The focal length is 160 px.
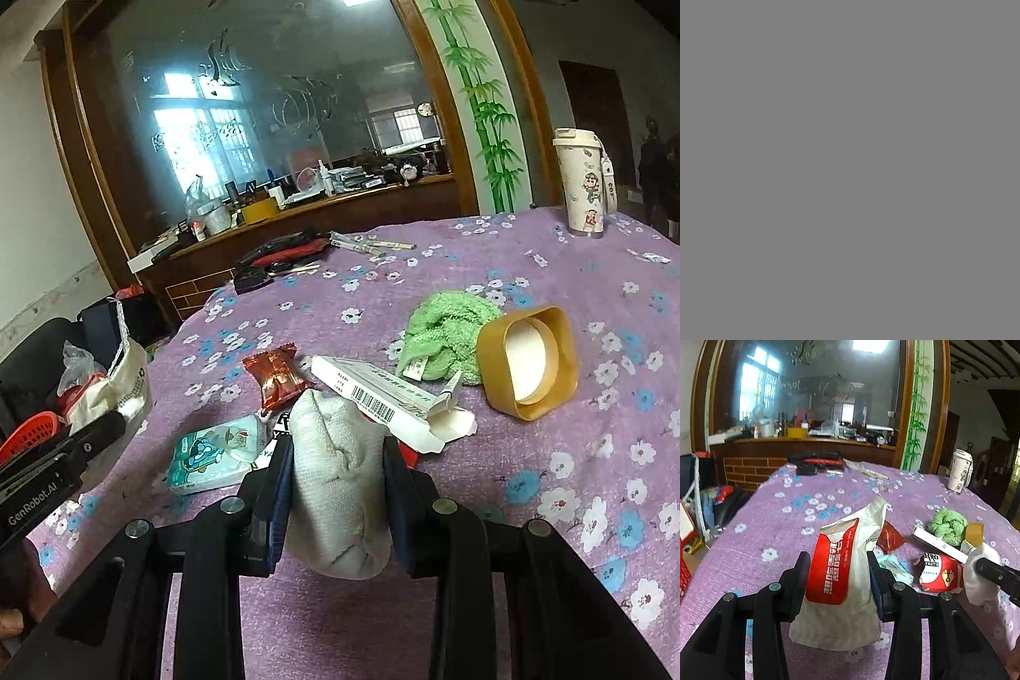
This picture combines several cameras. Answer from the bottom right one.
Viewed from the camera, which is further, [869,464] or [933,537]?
[869,464]

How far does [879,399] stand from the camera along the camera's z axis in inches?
31.79

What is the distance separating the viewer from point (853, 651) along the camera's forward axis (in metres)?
0.110

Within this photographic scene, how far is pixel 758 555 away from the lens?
190mm

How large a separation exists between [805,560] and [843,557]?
0.026 m

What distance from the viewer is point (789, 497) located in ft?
1.135

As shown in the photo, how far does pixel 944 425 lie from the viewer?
747mm

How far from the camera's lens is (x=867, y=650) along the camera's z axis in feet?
0.364

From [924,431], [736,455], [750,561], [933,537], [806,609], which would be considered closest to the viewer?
[806,609]

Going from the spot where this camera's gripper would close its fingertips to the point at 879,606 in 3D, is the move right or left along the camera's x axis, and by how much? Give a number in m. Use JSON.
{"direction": "right", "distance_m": 0.026}

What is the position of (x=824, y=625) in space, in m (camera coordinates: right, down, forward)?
(-0.014, 0.068, 0.076)

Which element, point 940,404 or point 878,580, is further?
point 940,404

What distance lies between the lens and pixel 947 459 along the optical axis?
12.434ft

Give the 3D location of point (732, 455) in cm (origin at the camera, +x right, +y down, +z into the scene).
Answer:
(-72.9, -35.2, 77.8)

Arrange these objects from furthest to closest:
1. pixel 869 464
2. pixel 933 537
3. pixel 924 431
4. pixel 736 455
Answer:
pixel 924 431 > pixel 736 455 > pixel 869 464 > pixel 933 537

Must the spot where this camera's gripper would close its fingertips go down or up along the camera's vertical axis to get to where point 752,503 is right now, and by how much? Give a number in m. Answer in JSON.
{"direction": "up", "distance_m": 0.053}

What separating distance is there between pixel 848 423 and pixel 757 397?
2.173 feet

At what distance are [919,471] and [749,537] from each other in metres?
1.103

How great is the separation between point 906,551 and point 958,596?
0.118 meters

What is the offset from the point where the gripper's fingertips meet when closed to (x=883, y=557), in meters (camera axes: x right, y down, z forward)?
(0.056, 0.024, 0.076)

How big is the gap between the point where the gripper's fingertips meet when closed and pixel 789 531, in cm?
14.8

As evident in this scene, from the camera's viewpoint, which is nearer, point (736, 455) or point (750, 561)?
point (750, 561)

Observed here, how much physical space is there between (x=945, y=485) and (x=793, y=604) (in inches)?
30.13

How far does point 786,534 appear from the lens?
0.240 m

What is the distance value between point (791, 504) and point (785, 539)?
4.37 inches

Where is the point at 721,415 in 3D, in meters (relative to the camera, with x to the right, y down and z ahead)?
(-0.887, -0.694, 0.714)

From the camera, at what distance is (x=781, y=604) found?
64 millimetres
